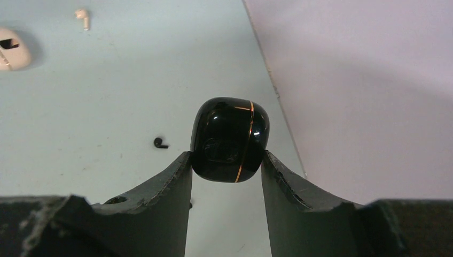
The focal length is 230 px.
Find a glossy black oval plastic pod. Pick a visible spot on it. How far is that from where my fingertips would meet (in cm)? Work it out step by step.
Where the fingertips would meet: at (227, 156), depth ≈ 14.9 cm
Glossy black oval plastic pod: at (230, 133), depth ≈ 12.4 cm
Ahead = object depth - fingertip depth = 12.4 - 14.9 = -2.5 cm
Right of the fingertips ≈ 0.2 cm
Down from the fingertips ≈ -1.5 cm
Distance = √(ahead² + right² + down²) = √((-2.5)² + 0.2² + (-1.5)²) = 2.9 cm
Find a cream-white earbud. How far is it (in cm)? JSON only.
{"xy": [80, 13], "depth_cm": 36.2}
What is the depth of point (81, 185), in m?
0.342
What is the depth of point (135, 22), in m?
0.428
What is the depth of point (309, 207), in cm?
6.4
